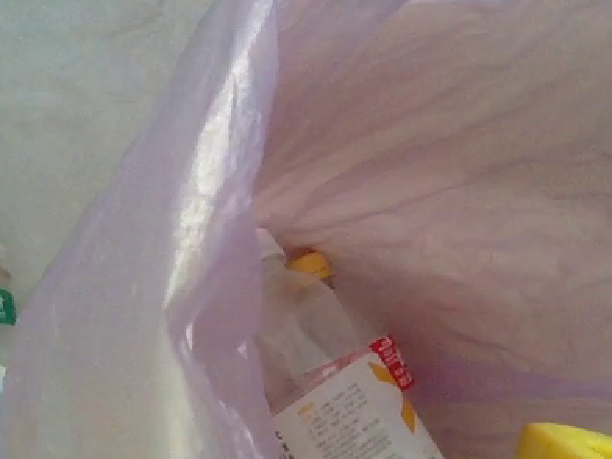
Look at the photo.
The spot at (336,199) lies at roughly thirty-three centimetres from the camera.
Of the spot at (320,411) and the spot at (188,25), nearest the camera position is the spot at (320,411).
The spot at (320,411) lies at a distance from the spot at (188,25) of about thirty centimetres.
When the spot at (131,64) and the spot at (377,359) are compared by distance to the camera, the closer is the spot at (377,359).
